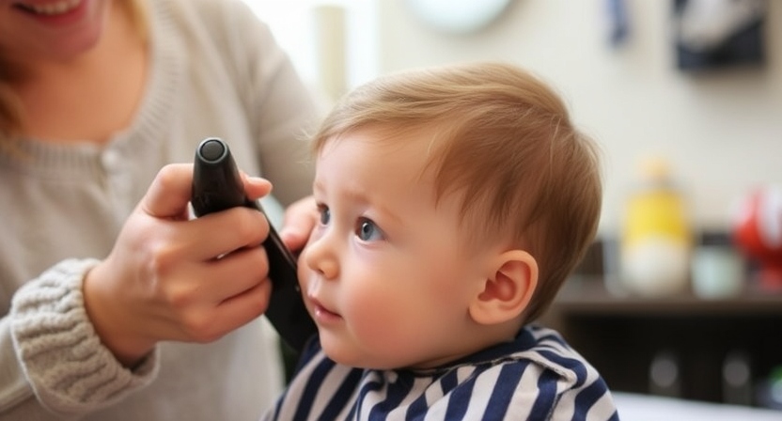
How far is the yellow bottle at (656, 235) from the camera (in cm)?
166.9
